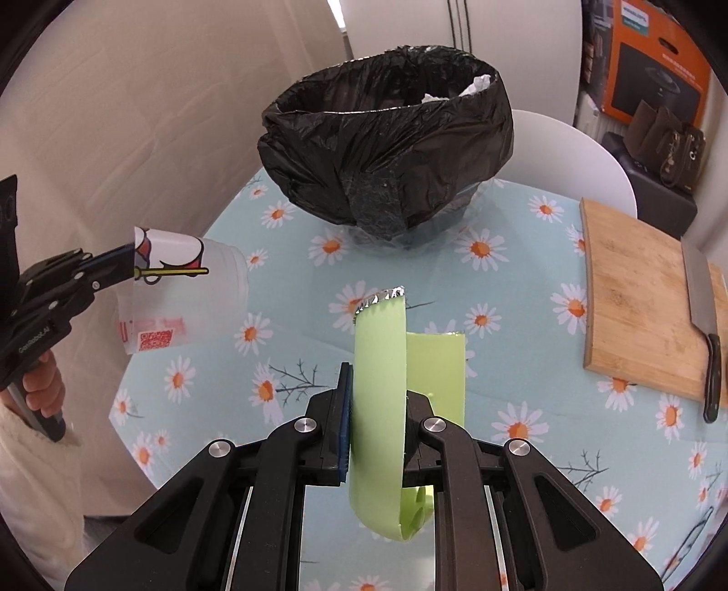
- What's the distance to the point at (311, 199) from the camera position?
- 236 mm
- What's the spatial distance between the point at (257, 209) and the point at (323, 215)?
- 249 mm
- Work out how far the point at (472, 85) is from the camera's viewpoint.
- 201 mm
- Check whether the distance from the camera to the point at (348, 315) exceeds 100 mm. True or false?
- True
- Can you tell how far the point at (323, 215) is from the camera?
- 253 mm
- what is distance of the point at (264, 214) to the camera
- 427 mm
